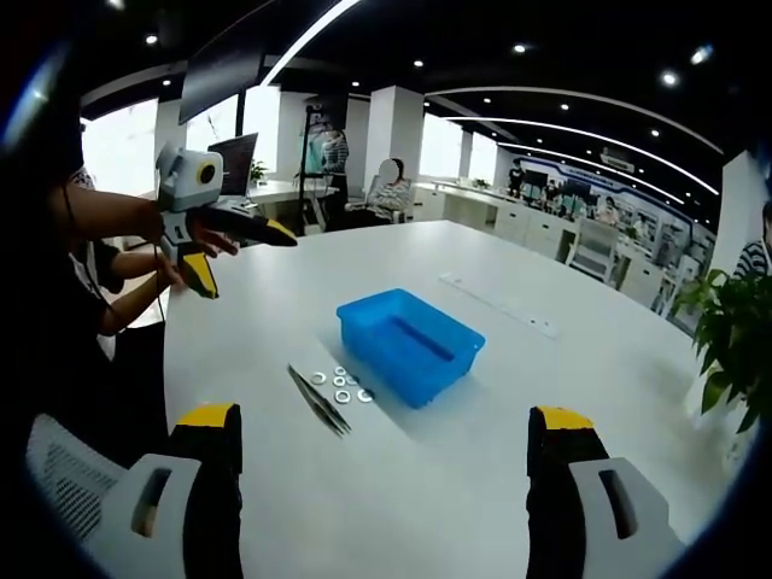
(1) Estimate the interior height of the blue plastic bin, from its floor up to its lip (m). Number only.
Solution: 0.05
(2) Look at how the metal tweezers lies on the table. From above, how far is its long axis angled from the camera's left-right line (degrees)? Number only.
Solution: 42
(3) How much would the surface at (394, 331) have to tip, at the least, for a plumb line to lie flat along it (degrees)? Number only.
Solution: 87
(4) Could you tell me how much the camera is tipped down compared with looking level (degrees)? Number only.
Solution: 27
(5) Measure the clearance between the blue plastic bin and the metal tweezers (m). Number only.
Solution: 0.06
